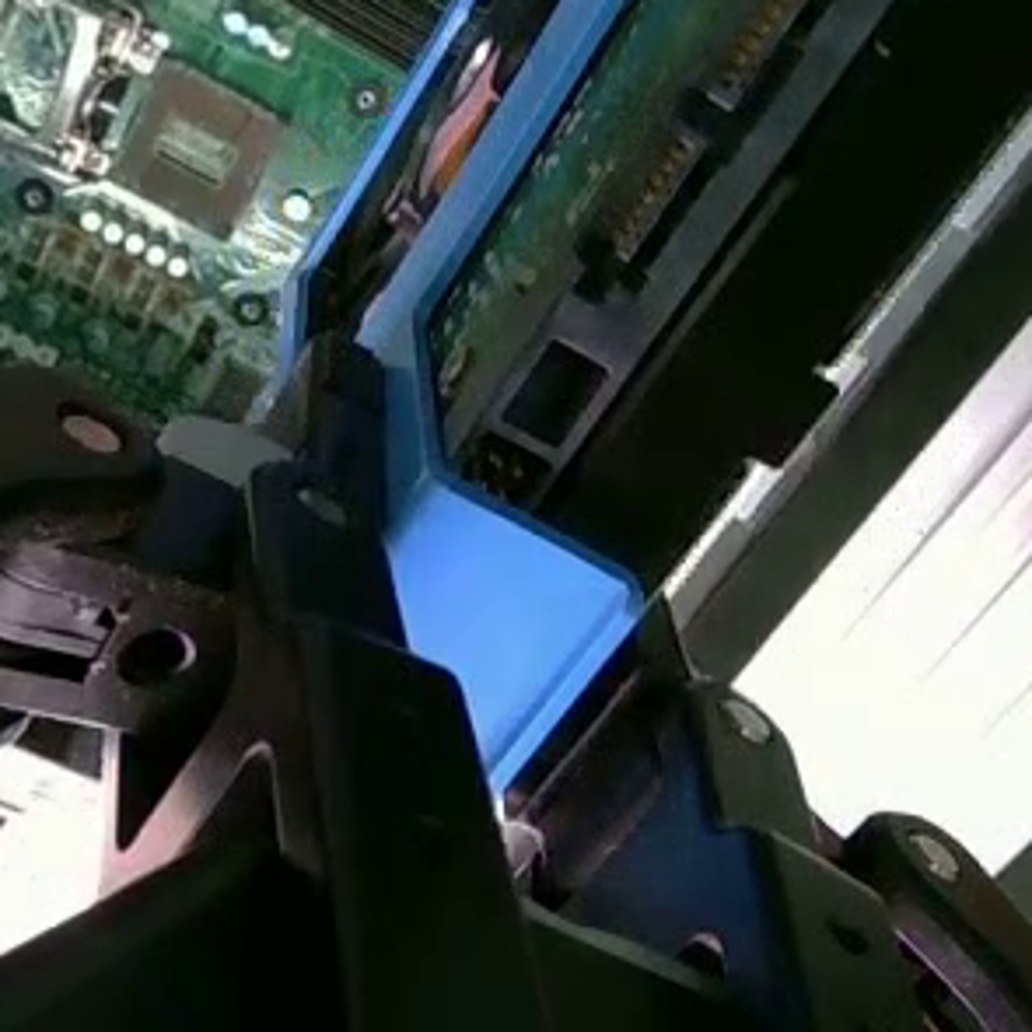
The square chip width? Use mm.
About 41mm.
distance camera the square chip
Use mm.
About 416mm.
